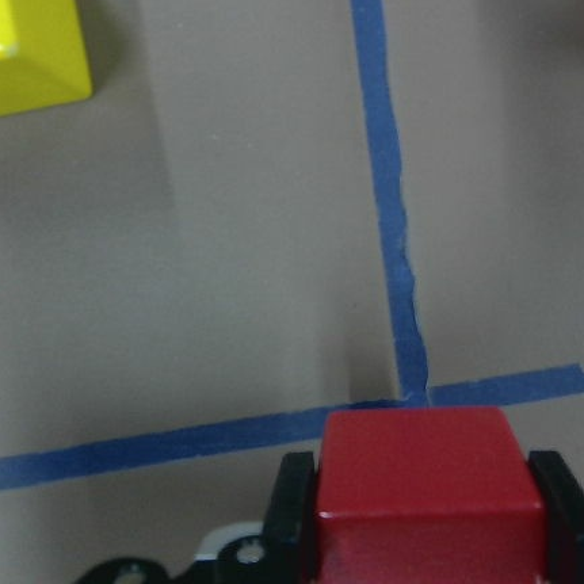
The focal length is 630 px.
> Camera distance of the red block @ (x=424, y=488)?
0.14 m
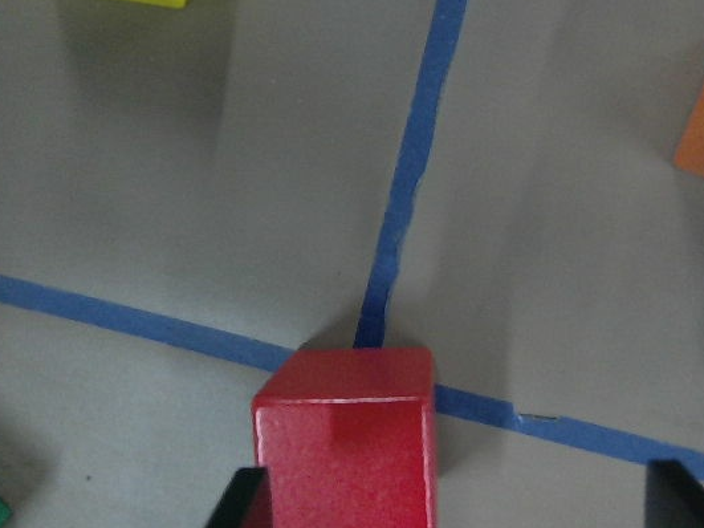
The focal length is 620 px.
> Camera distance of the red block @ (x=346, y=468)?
0.17 m
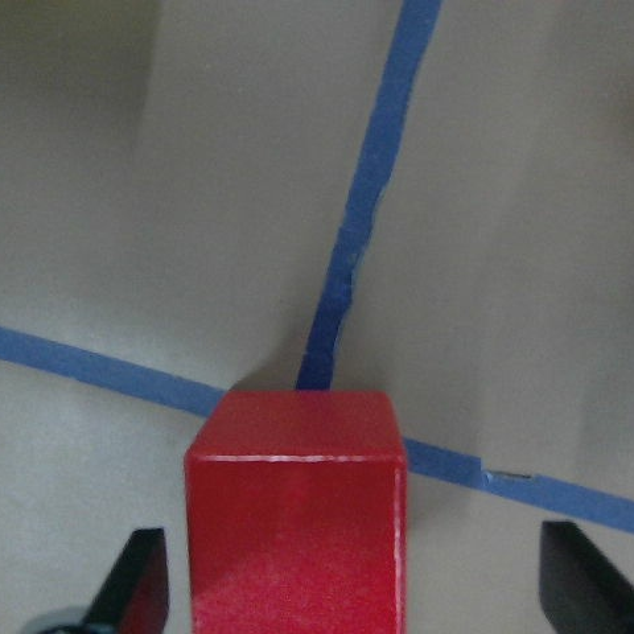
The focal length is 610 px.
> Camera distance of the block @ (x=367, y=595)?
0.14 m
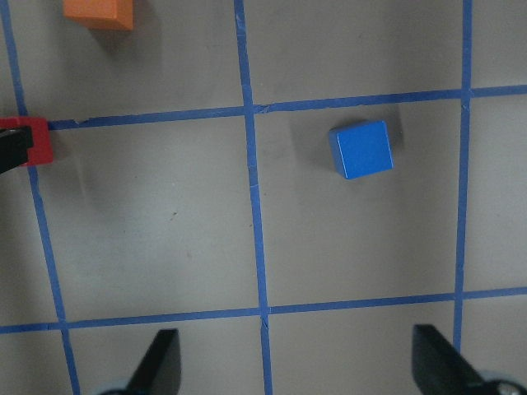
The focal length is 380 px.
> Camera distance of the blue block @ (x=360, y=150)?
0.38 m
